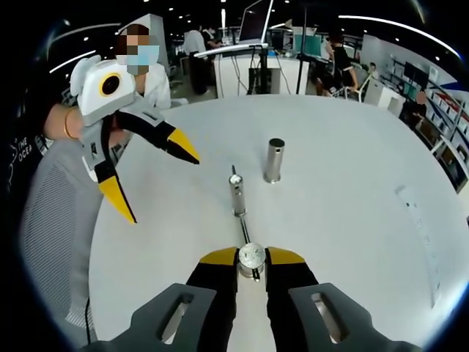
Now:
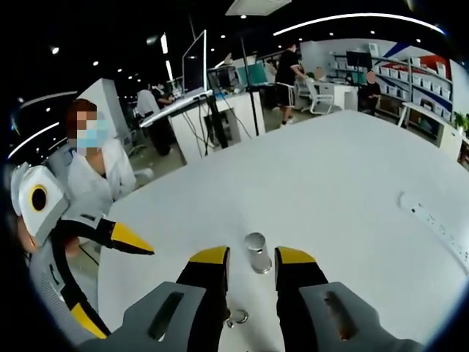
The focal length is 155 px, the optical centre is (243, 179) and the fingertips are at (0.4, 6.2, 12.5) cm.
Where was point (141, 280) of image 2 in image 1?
[160, 183]
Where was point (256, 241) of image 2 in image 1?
[276, 144]
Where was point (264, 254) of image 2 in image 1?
[278, 161]
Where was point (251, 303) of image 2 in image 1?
[255, 207]
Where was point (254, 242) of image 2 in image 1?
[275, 144]
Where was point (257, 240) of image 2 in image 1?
[277, 143]
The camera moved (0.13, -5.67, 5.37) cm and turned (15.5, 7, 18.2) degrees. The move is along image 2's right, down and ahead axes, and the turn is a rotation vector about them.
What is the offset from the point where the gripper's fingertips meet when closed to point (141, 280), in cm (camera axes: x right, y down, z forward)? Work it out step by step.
Same point in image 1: (160, 183)
Lens distortion: too large to triangulate
Depth ~ 16.2 cm
Right of the camera ~ -16.0 cm
Down from the camera ~ 15.8 cm
From the fingertips = (right, down, depth) - fingertips = (-16.0, 15.8, 16.2) - (0.4, 6.2, 12.5) = (-16.4, 9.6, 3.7) cm
If I closed now, would that point be between the fingertips? no
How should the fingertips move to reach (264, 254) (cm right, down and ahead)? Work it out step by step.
Same point in image 1: (278, 161)
Lens distortion: too large to triangulate
Depth ~ 14.0 cm
Right of the camera ~ 2.0 cm
Down from the camera ~ 7.5 cm
From the fingertips = (right, down, depth) - fingertips = (2.0, 7.5, 14.0) - (0.4, 6.2, 12.5) = (1.6, 1.3, 1.5) cm
If I closed now, would that point be between the fingertips? maybe
